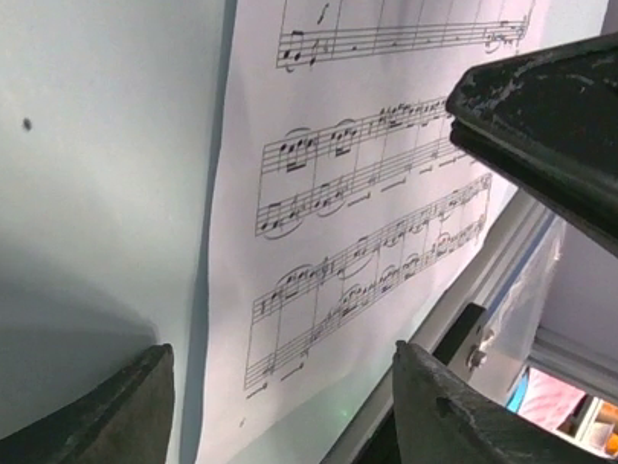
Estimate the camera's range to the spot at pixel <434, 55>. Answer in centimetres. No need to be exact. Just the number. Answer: 21
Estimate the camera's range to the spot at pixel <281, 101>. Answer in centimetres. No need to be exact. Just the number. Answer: 15
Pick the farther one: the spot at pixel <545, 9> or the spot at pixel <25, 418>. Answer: spot at pixel <545, 9>
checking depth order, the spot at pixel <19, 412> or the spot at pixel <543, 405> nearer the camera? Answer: spot at pixel <19, 412>
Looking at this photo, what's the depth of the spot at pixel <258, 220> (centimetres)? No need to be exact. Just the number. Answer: 16
